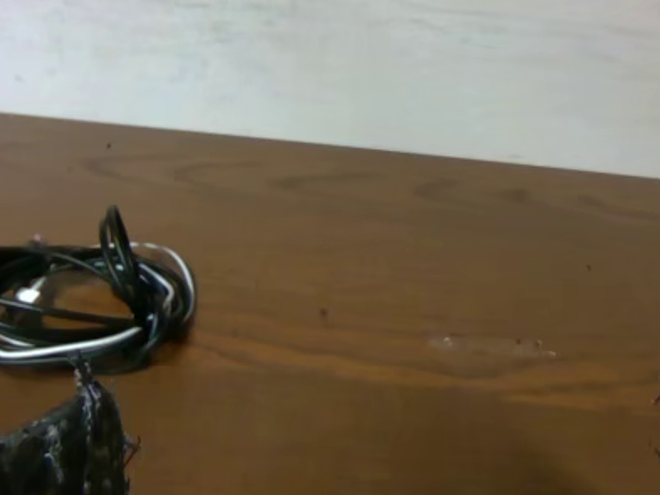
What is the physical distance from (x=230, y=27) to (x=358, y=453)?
0.444 meters

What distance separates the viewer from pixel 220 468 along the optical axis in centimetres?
27.1

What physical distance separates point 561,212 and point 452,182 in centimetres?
10.8

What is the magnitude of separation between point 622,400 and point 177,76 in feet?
1.698

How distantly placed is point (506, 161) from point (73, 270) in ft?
1.384

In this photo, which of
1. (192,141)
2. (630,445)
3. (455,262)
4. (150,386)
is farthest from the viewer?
(192,141)

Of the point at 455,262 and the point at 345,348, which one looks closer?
the point at 345,348

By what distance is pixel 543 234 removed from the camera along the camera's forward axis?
0.452m

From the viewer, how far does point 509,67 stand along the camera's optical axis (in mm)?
522

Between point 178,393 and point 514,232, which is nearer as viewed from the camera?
point 178,393

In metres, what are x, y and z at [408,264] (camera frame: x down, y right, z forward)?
(0.013, 0.061, 0.415)

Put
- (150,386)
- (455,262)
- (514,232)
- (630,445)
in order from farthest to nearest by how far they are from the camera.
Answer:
(514,232) → (455,262) → (150,386) → (630,445)

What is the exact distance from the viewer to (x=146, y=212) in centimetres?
48.0

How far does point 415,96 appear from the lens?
1.821 feet

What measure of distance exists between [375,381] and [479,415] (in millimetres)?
62

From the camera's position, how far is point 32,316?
350mm

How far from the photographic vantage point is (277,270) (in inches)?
16.02

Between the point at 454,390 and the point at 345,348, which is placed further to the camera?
the point at 345,348

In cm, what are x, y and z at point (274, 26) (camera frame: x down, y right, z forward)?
(-22.1, -5.4, 54.6)

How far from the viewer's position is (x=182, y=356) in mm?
335

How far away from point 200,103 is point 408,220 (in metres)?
0.282

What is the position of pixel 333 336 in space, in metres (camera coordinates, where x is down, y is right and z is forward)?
(0.056, 0.003, 0.349)

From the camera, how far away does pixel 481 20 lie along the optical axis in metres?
0.505
